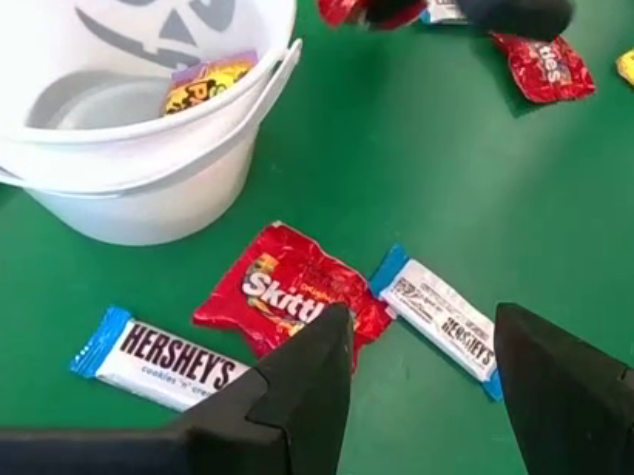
Measured only along the gripper's pointing direction, how far away from the fingertips is the yellow packet at column 205, row 84?
~17.8 centimetres
Calculate the end-effector-frame translation, excluding approach, that aligns the gripper with the white bucket at column 104, row 114.
left by 16.8 centimetres, then up by 2.7 centimetres
Is the red packet at column 281, row 289 to your left, gripper-wise? (Y/N)
Y
